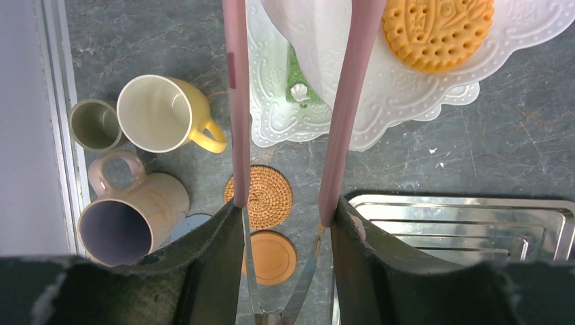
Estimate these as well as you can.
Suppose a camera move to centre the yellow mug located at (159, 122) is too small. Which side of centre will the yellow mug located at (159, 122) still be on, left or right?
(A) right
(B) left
B

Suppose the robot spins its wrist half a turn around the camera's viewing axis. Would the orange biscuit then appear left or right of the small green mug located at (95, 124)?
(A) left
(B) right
A

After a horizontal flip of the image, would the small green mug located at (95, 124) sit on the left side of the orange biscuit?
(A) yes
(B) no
B

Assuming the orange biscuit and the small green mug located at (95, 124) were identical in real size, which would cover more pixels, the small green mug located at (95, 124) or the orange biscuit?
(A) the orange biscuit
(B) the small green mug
A

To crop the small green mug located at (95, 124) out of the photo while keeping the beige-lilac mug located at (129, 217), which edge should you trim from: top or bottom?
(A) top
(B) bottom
A

